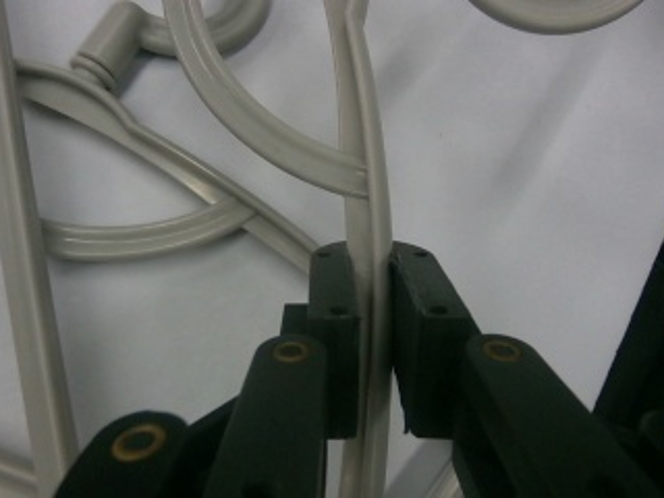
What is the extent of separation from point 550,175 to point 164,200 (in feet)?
0.461

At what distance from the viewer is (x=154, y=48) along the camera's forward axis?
14.4 cm

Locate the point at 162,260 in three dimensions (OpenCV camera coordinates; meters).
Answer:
(-0.051, 0.003, 0.135)

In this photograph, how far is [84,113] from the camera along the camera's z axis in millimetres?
135

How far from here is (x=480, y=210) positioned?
6.41 inches

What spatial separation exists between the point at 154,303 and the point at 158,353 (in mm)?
15

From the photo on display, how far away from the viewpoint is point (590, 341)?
0.162 m

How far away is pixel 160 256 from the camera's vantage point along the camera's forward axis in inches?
5.32

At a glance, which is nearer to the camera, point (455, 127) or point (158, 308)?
point (158, 308)

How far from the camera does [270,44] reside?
157mm

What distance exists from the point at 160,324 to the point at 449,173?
0.110 metres

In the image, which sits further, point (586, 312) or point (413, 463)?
point (586, 312)

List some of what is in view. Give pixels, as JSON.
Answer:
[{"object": "grey hanger", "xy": [364, 156]}]

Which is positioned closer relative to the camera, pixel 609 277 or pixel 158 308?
pixel 158 308

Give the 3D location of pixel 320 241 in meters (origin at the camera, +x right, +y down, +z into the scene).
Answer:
(-0.004, -0.002, 0.144)

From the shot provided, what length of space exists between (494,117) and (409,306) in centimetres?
12.0

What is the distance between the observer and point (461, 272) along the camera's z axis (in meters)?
0.156

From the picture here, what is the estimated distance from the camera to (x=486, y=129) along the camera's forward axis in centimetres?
17.0
